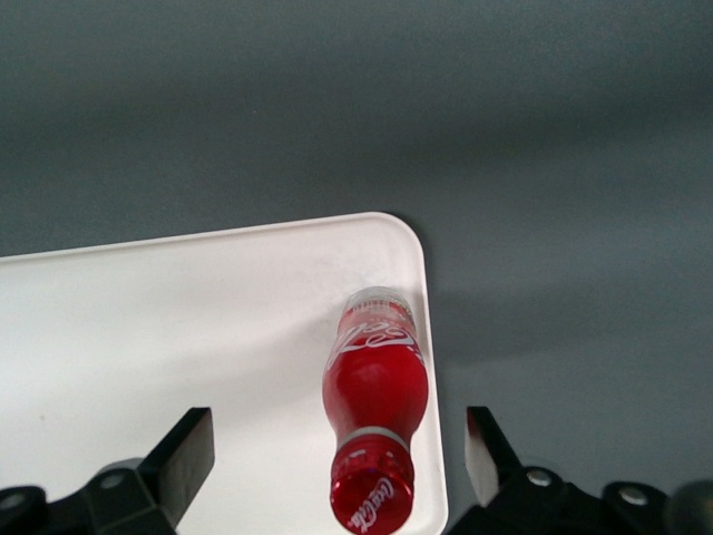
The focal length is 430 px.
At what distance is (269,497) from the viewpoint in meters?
0.338

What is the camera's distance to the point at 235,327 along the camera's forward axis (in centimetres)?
31.4

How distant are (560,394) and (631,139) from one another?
0.614ft

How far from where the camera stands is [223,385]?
1.058 feet

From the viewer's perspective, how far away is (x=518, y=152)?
291 mm

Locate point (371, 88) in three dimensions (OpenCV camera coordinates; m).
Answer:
(0.007, -0.120, 0.286)

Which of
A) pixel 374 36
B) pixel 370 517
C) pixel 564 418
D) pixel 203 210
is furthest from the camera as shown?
pixel 564 418

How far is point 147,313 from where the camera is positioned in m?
0.314

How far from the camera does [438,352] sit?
316 mm

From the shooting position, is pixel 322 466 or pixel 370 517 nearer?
pixel 370 517

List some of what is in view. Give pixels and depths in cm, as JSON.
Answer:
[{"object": "coke bottle", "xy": [374, 436], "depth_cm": 14.8}, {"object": "tray", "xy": [167, 336], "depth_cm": 31.7}]

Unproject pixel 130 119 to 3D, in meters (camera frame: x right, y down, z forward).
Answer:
(-0.158, -0.101, 0.291)

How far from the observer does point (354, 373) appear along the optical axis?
0.185 meters

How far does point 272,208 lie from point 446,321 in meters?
0.148

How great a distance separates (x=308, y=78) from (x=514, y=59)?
0.137m

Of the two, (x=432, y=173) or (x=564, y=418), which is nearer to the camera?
(x=432, y=173)

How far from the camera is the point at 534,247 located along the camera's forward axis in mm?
302

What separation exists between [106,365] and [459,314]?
0.267 meters
